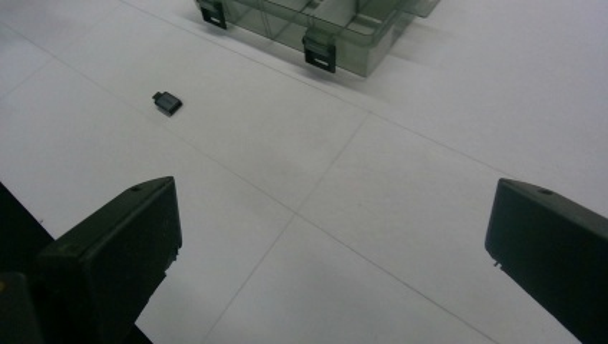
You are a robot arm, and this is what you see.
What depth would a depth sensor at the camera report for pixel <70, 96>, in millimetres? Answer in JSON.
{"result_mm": 281}
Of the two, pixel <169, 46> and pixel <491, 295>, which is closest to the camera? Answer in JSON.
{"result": "pixel <491, 295>"}
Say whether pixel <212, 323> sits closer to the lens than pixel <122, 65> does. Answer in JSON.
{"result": true}
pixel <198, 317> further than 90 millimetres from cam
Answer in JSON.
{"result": true}
